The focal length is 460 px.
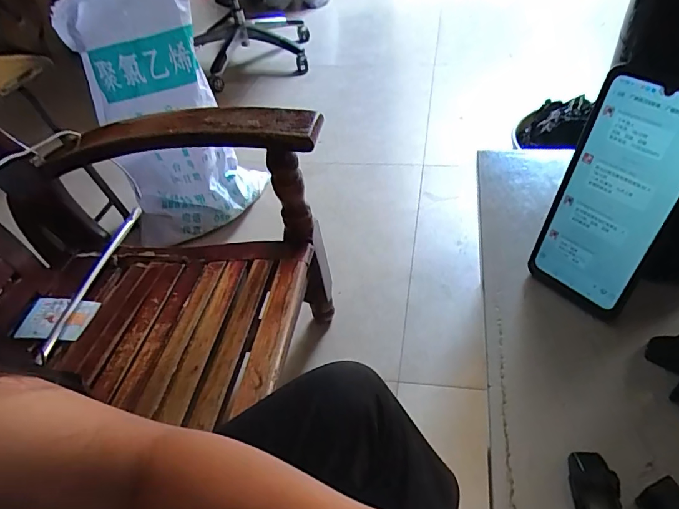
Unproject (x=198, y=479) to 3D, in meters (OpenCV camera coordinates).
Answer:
(-0.074, 0.119, 0.243)

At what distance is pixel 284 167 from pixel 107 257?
1.461 ft

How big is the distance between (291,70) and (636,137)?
227.4 centimetres

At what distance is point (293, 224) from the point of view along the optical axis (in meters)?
0.836

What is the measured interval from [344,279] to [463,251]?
0.329m

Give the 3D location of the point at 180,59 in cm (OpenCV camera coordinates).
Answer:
(-39.2, -48.1, 116.7)

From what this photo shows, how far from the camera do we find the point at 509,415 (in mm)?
298

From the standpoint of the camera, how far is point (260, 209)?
1.408m

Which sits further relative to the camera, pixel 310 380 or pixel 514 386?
pixel 310 380

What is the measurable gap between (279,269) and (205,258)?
6.44 inches

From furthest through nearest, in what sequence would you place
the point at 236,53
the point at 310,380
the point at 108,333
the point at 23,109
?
the point at 236,53 → the point at 23,109 → the point at 108,333 → the point at 310,380

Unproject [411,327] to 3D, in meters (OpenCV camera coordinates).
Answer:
(0.167, 0.170, 1.040)

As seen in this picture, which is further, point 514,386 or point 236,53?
point 236,53

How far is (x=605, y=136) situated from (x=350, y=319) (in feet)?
2.756

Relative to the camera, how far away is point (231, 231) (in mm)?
1404

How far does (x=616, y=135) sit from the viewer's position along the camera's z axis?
29.3 cm

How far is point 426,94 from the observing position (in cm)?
194.5

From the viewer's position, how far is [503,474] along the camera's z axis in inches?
10.76

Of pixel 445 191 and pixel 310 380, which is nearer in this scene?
pixel 310 380

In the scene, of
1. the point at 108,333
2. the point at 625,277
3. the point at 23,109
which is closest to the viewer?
the point at 625,277

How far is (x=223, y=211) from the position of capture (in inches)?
52.36

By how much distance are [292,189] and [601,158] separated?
0.540 metres

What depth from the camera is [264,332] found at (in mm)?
706
